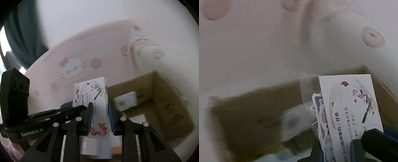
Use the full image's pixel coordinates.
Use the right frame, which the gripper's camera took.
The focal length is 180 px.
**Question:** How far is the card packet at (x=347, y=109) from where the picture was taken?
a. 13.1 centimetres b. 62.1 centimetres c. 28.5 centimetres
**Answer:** a

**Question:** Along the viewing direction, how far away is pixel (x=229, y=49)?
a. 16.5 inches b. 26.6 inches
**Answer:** a

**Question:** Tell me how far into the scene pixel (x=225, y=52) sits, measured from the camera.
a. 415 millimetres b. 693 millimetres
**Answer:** a

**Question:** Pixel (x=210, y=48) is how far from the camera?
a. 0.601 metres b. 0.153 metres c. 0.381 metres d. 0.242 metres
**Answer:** c

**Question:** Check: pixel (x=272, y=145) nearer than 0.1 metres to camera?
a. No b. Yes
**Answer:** a

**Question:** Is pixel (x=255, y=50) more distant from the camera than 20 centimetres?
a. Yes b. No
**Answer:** a

